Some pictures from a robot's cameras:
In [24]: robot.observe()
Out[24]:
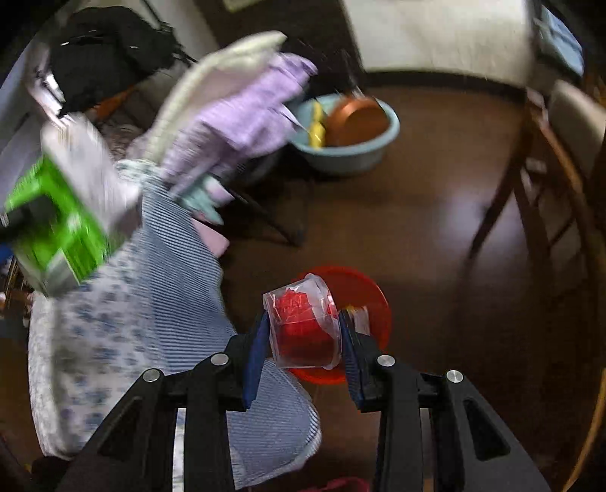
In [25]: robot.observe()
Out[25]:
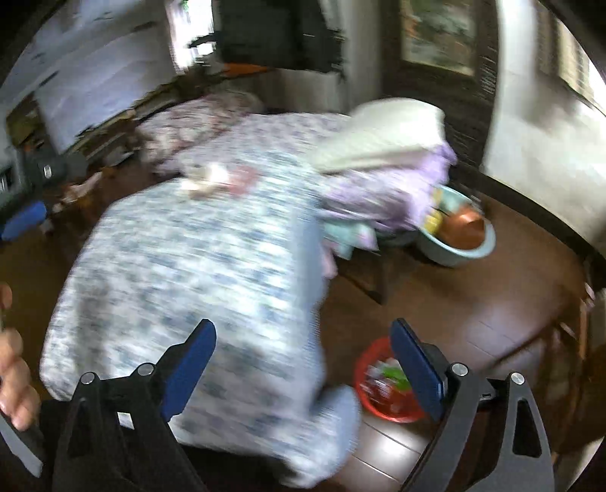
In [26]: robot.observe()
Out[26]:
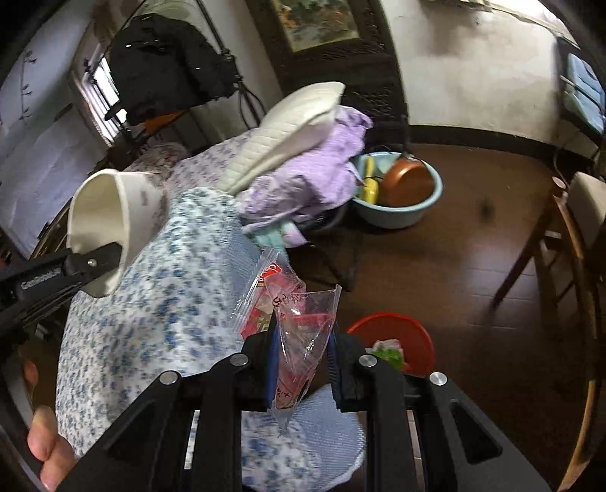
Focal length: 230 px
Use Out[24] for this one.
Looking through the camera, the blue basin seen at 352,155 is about 62.0 cm away.
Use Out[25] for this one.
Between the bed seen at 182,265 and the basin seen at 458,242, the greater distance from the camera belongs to the basin.
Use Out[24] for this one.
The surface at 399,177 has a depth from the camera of 69.6 cm.
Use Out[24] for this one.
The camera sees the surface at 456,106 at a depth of 78.3 cm.
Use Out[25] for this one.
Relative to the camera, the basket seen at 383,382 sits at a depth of 51.1 cm.
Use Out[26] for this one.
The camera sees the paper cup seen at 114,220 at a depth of 11.8 cm.
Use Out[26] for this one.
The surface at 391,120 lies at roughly 91.5 cm from the camera.
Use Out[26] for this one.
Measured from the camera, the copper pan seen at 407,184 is 71.0 cm away.
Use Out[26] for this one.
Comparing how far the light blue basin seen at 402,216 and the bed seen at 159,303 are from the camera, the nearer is the bed.
